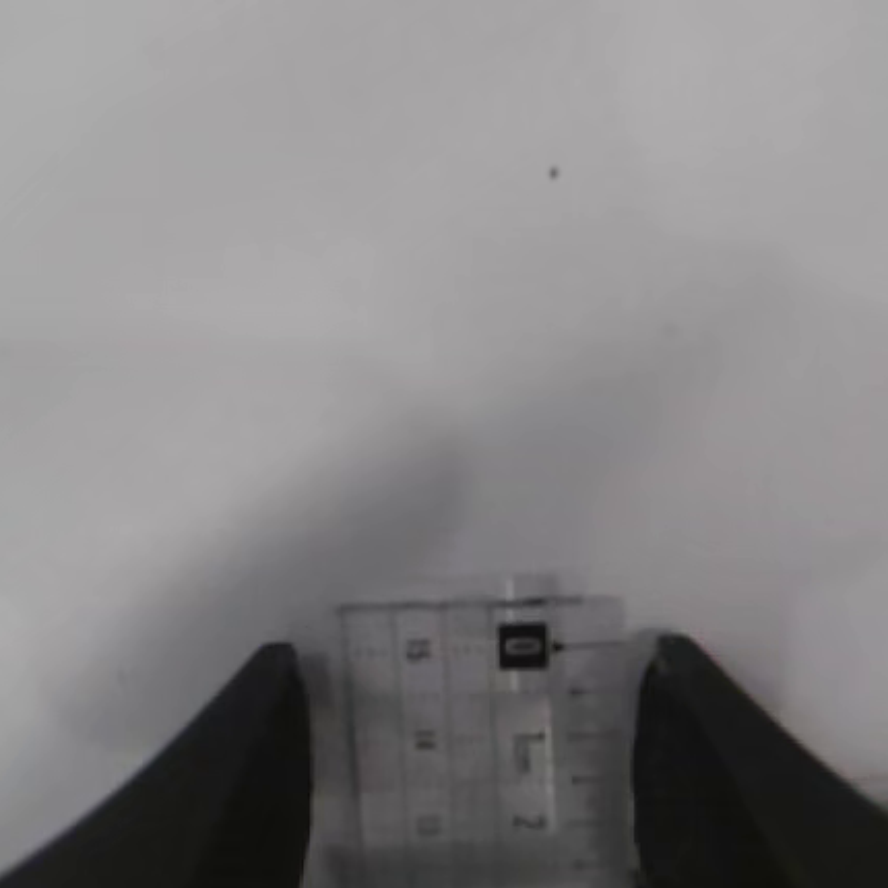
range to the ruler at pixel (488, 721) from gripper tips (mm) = 7
